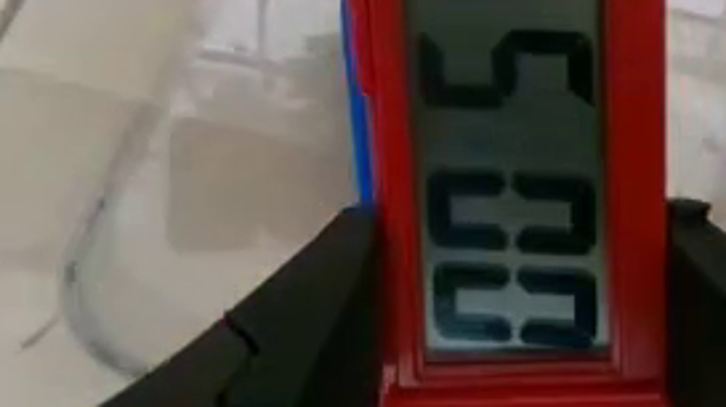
Prompt: depth of the grey digit display
Response: The grey digit display appears at a camera distance of 9.3 centimetres.

Prompt: Estimate how far from the lens pixel x=421, y=403 is.
Response: The camera sees pixel x=421, y=403 at a depth of 9.8 centimetres.

